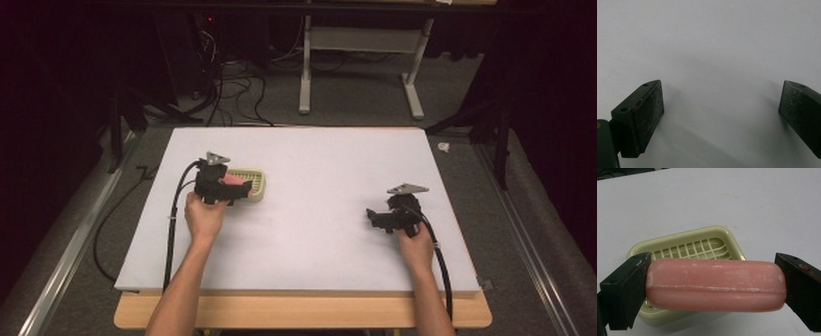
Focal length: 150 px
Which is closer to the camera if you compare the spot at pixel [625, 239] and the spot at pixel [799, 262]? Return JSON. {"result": "spot at pixel [799, 262]"}
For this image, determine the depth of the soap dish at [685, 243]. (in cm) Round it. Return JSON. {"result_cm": 18}
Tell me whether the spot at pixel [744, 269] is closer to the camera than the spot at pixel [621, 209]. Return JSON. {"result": true}
